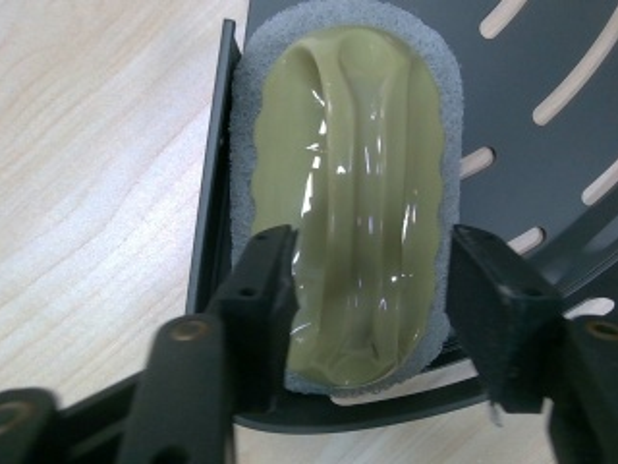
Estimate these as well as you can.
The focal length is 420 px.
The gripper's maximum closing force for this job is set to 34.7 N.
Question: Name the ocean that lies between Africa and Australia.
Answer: The Indian Ocean lies between Africa and Australia.

Question: So is the sponge @ <352, 194> further from the camera than 41 millimetres, would you say? Write 1 for yes and 0 for no.
Answer: 1

Question: What is the depth value of the spot at pixel <340, 192>? Roughly is fine. Reply in plain English.
Answer: The distance from the camera to the spot at pixel <340, 192> comes out to 100 millimetres.

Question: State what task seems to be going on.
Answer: The gripper seems to be picking up the scrubber from the dark tray or placing it there.

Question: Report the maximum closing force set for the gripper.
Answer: The maximum closing force is set to 34.7 N.

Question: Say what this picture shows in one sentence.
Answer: A black gripper is positioned around a grey sponge with a glossy olive-green plastic handle, which sits in a dark slotted tray or basket.

Question: Tell me how far into the scene the spot at pixel <244, 138> sits, measured from the camera. Roughly is fine. Reply in plain English.
Answer: The depth of the spot at pixel <244, 138> is 120 millimetres.

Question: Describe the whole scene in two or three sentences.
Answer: Seen from above, a grey sponge-like scrubber with a shiny olive-green handle lies in the corner of a dark tray or basket with slots in its base. The tray rests on a light wood-grain surface. Two black gripper fingers reach in from the bottom of the view, one on each side of the scrubber.

Question: Report the depth value at the spot at pixel <491, 227>. Roughly is fine. Reply in plain English.
Answer: The camera sees the spot at pixel <491, 227> at a depth of 170 millimetres.

